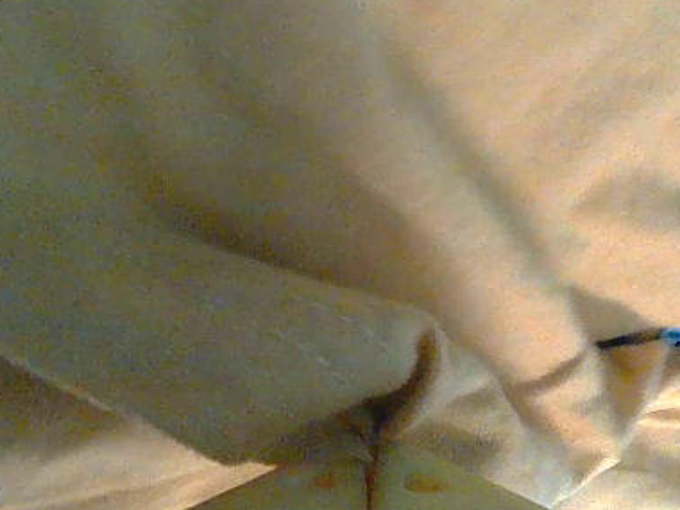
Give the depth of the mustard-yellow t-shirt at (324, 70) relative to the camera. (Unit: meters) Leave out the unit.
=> 0.10
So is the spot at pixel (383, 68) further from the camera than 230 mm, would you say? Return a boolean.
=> false
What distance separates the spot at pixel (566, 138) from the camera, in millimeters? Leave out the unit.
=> 144
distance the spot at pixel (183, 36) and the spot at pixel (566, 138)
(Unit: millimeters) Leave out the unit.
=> 85
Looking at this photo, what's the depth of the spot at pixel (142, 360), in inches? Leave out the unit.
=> 4
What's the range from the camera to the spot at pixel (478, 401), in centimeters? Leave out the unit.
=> 11
